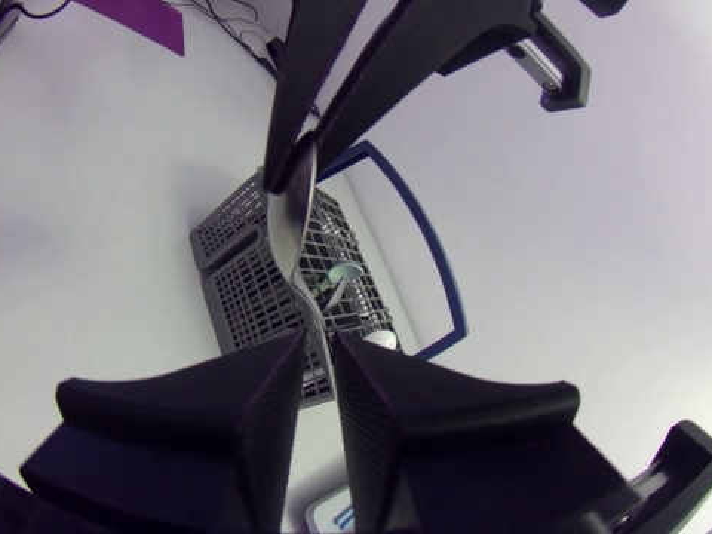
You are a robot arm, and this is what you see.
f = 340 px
the spot at pixel x=310, y=36 range from camera (inches) = 2
estimated depth of the spoon @ x=344, y=275 (inches) = 12
more distant: the spot at pixel x=74, y=119 or the spot at pixel x=74, y=251 = spot at pixel x=74, y=119
nearest to cam (the spot at pixel x=46, y=221|the spot at pixel x=543, y=236) = spot at pixel x=46, y=221
